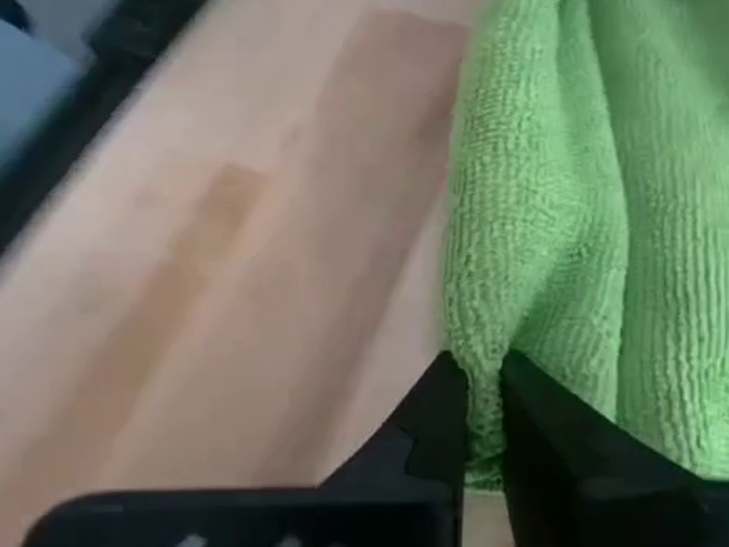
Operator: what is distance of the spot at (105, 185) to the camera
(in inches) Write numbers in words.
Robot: Six inches
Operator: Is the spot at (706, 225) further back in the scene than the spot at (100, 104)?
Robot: No
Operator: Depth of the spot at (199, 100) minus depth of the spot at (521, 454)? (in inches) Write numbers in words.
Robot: Three inches
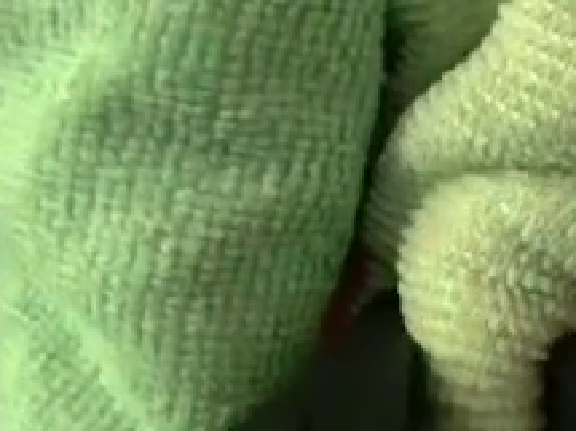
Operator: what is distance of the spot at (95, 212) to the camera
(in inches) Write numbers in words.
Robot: Three inches
